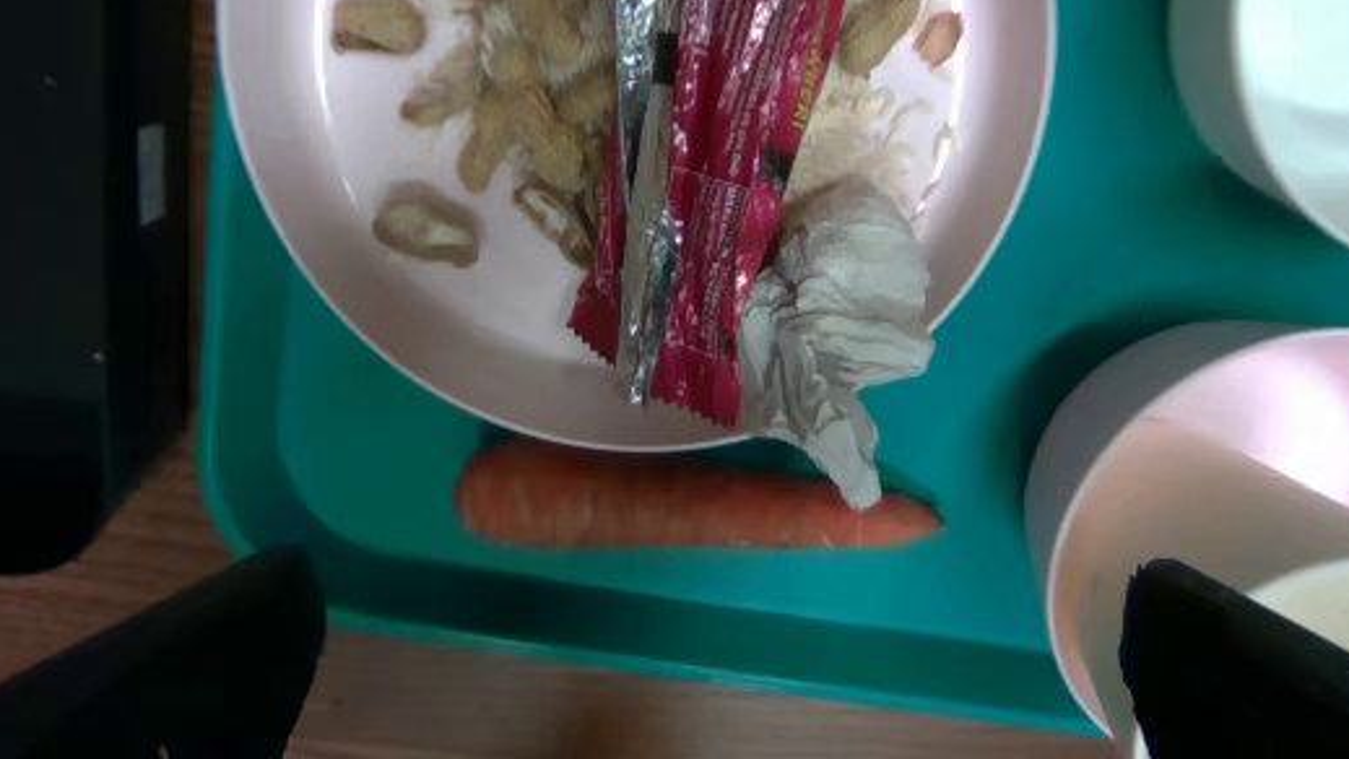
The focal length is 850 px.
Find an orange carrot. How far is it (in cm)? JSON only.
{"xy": [547, 497], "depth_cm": 20.9}
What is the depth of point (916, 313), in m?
0.195
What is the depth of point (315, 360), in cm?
22.6
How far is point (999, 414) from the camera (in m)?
0.238
